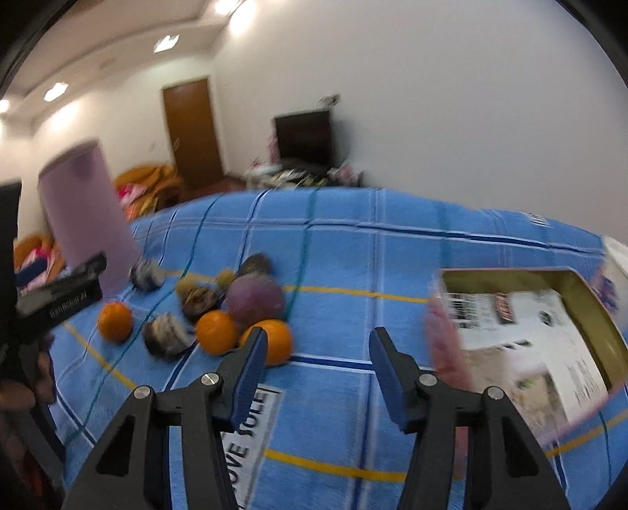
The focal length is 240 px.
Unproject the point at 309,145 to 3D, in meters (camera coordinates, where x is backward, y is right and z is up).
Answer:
(-1.670, -0.055, 0.954)

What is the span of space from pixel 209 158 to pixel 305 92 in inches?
110.87

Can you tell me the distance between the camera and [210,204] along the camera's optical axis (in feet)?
1.084

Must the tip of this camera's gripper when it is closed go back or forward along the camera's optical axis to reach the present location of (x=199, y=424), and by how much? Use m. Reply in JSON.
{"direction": "back", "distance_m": 0.077}

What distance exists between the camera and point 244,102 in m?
2.483

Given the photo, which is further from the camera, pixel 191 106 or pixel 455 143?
pixel 191 106

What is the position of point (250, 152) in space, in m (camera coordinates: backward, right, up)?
(-2.908, -0.896, 1.602)

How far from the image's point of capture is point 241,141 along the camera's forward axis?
3.027 meters

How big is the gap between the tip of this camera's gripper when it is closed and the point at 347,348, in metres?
0.063

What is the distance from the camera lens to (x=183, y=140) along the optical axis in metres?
3.258

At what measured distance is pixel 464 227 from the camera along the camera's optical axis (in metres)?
0.235

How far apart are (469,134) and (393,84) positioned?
52.7 centimetres

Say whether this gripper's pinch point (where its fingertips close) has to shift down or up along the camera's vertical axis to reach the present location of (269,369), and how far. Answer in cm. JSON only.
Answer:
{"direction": "down", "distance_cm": 4.0}

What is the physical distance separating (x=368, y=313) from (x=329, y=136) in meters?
1.585

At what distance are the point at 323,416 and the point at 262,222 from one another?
0.768ft

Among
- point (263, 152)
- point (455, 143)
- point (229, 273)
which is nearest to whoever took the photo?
point (229, 273)

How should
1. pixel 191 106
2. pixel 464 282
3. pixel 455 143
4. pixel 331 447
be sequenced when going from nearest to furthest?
1. pixel 331 447
2. pixel 464 282
3. pixel 455 143
4. pixel 191 106

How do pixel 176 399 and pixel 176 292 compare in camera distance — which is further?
pixel 176 292

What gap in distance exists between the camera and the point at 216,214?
315 millimetres

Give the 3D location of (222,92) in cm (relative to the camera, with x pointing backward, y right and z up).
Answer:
(-286.6, -150.5, 285.5)

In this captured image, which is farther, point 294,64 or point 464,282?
point 294,64

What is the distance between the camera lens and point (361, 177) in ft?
4.764

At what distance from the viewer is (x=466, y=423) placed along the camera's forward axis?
0.053 m

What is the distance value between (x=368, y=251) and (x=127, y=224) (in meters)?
0.367

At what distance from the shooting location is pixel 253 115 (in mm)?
2434

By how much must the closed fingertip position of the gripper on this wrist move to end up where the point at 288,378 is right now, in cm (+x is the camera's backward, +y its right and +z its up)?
(-3.5, -2.2, -4.3)

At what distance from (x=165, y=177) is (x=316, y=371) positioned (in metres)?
3.778
